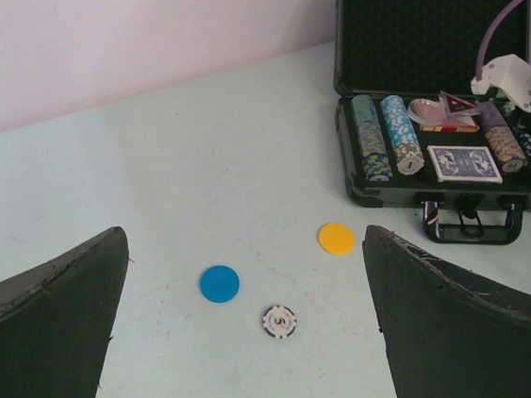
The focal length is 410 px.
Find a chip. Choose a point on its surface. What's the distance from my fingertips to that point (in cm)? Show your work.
Where the fingertips would meet: at (245, 235), depth ≈ 14.9 cm
Chip: at (278, 317), depth ≈ 48.7 cm
Ahead = object depth - fingertip depth = 48.7 - 14.9 = 33.8 cm
Right of the fingertips ≈ 3.7 cm
Down from the fingertips ≈ 13.9 cm
Total distance = √(ahead² + right² + down²) = √(33.8² + 3.7² + 13.9²) = 36.7 cm
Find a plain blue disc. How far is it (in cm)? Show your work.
Position in the image: (221, 279)
Edges: (200, 283), (239, 283)
Apparent size = 239 - 200 = 39 px
Physical size ≈ 4.9 cm
Depth = focal length · physical size / apparent size = 410 · 4.9 / 39 = 51.5 cm
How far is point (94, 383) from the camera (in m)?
0.117
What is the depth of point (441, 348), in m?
0.089
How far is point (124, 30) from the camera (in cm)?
66.7
